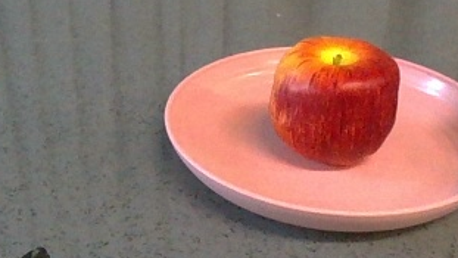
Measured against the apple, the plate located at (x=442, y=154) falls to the right in the image.
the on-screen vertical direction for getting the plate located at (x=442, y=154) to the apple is up
